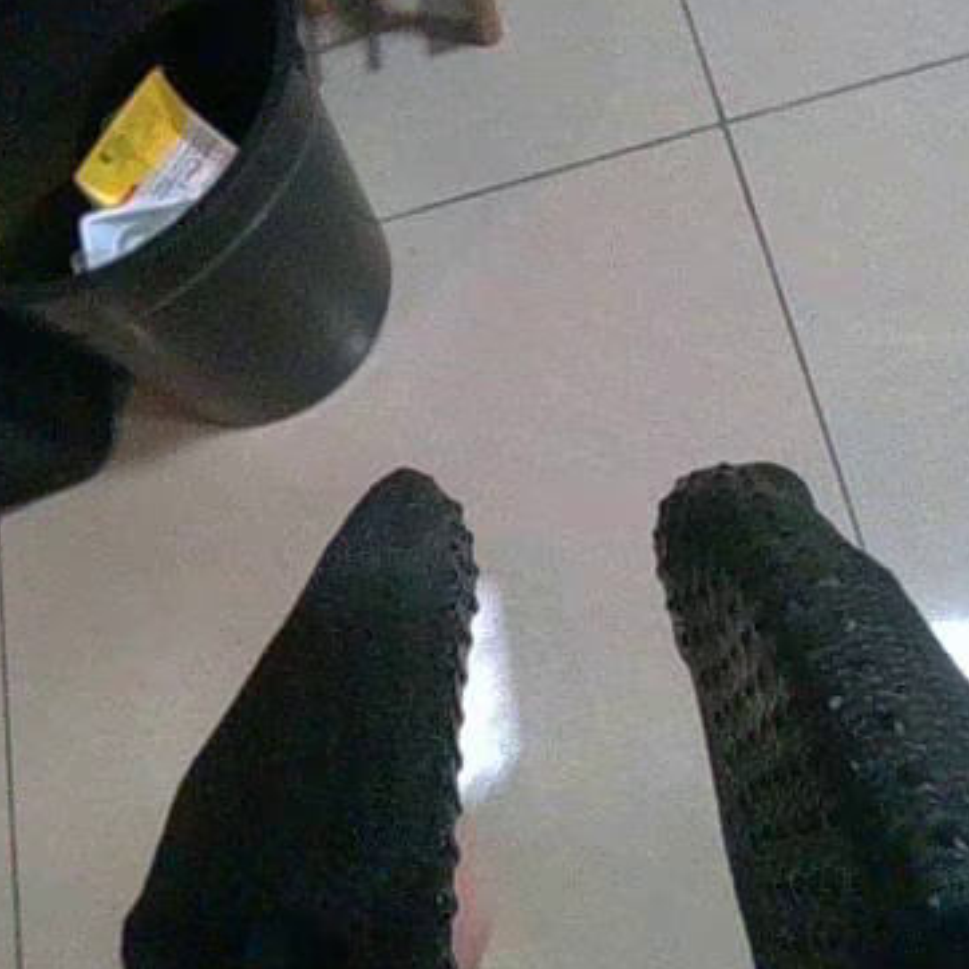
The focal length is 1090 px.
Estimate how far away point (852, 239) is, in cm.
70.6
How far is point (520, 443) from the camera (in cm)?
70.8
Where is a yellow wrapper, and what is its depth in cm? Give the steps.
Pixel: (156, 137)
Edge pixels: (79, 231), (196, 114)
Size in pixels = sqrt((196 - 79)**2 + (231 - 114)**2) = 165 px
True size ~ 10.3 cm
Distance = focal length * true size / size in pixels = 1090 * 10.3 / 165 = 68.0 cm
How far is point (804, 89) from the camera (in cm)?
74.6
